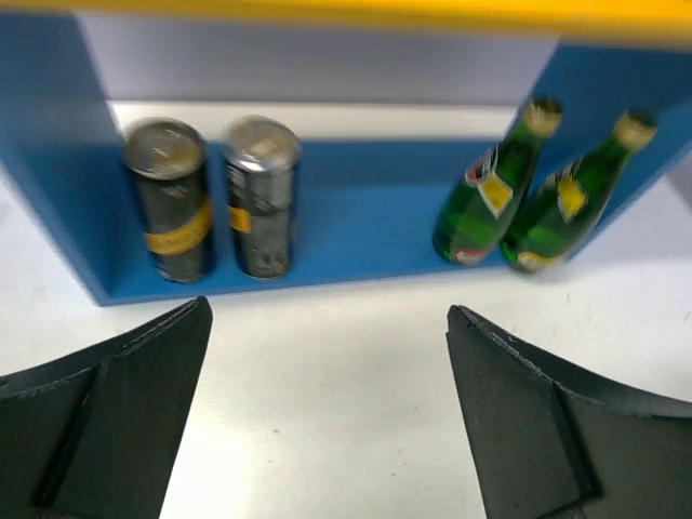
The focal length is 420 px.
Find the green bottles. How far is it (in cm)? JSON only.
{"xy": [481, 201], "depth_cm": 37.5}
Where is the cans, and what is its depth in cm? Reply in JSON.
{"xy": [170, 201], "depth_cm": 28.9}
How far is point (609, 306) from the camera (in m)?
0.473
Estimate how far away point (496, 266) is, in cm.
47.5
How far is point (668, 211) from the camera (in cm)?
58.2
